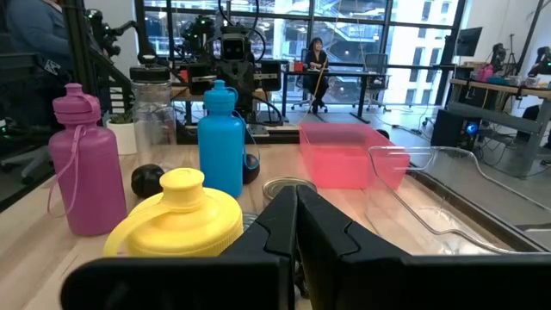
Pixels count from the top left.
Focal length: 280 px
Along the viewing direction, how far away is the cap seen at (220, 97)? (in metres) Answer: Approximately 0.420 m
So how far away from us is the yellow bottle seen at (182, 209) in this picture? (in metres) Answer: Approximately 0.104 m
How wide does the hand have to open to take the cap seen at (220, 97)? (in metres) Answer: Approximately 0.049 m
